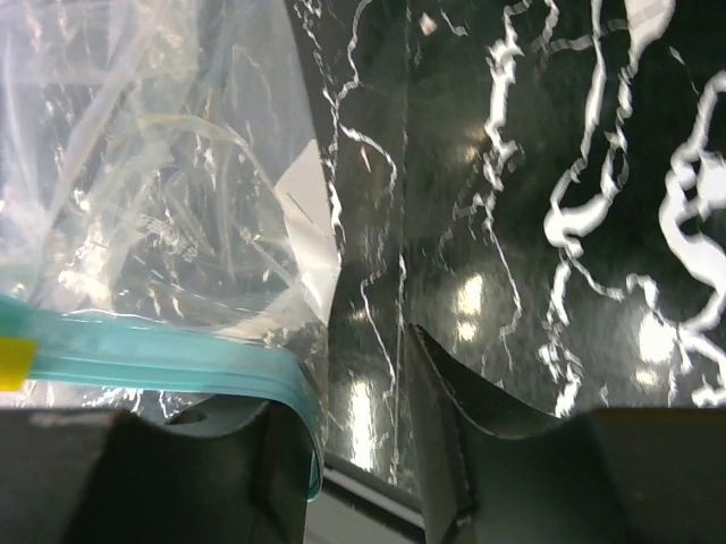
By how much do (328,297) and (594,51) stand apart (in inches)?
6.92

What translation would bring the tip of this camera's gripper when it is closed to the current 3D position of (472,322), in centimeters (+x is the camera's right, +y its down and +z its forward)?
(5.3, 0.3, 6.6)

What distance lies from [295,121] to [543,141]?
13.0 cm

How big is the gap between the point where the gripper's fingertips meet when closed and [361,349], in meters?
0.115

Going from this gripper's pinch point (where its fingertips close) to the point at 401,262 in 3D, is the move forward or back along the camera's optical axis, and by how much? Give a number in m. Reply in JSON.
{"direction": "forward", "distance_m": 0.078}

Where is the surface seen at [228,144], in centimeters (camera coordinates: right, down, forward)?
(-8.2, -7.8, 26.2)

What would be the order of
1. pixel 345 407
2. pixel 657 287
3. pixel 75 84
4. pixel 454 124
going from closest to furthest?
pixel 657 287, pixel 454 124, pixel 345 407, pixel 75 84

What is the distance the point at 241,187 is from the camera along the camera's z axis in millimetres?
264

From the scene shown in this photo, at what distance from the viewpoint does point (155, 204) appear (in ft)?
0.963

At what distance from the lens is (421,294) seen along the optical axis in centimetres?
22.6

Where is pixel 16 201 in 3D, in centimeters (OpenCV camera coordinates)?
(-29.2, -6.3, 36.5)

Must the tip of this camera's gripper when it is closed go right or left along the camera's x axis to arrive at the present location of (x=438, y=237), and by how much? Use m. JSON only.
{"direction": "right", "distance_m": 0.035}

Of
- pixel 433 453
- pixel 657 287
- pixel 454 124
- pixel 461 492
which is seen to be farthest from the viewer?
pixel 454 124

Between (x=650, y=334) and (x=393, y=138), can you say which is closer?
(x=650, y=334)

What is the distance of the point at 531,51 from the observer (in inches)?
6.52

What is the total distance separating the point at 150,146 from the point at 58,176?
0.107 meters

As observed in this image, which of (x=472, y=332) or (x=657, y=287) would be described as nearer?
(x=657, y=287)

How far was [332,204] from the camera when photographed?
0.791ft

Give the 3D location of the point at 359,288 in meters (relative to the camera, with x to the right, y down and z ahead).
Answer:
(-0.005, 0.006, 0.249)

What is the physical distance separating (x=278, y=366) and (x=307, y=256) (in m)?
0.158

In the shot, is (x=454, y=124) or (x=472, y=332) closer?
(x=454, y=124)

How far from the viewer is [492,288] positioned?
204 mm

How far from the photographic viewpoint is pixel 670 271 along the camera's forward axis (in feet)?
0.530

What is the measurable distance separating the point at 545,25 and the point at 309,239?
15.3 centimetres

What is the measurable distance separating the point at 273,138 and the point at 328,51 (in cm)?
5.7

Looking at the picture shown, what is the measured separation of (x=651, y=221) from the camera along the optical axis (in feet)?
0.526

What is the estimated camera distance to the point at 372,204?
0.227 m
